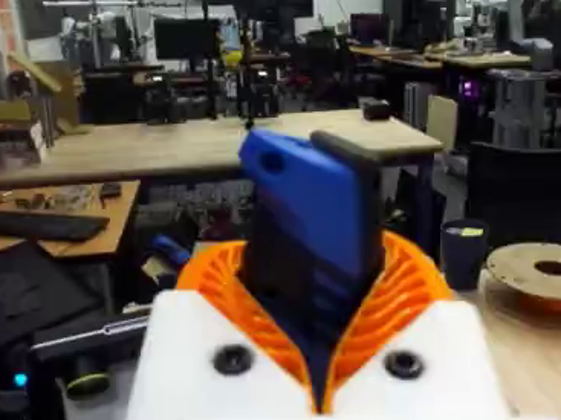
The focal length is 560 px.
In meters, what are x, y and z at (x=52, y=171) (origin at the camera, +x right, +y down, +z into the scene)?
(-0.656, -0.111, 1.646)

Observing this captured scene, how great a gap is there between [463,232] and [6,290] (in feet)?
2.441

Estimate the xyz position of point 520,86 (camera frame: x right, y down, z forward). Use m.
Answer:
(1.453, -0.751, 3.323)

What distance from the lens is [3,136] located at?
175.0 cm

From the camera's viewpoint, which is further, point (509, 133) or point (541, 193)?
point (509, 133)

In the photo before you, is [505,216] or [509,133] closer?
[505,216]

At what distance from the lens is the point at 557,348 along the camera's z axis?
74.9 centimetres

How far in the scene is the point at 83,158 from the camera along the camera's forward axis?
1793mm

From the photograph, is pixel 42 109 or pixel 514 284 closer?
pixel 514 284

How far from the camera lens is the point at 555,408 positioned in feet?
2.098

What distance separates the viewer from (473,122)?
3869 millimetres

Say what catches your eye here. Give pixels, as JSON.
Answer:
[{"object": "screwdriver", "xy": [308, 239]}]

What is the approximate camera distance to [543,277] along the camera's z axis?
2.689 ft

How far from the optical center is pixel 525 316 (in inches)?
32.55

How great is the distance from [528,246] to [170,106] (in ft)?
5.668

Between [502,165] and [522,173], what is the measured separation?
56 millimetres

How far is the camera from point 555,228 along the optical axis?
4.844 ft

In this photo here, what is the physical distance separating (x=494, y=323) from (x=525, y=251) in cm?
16.0
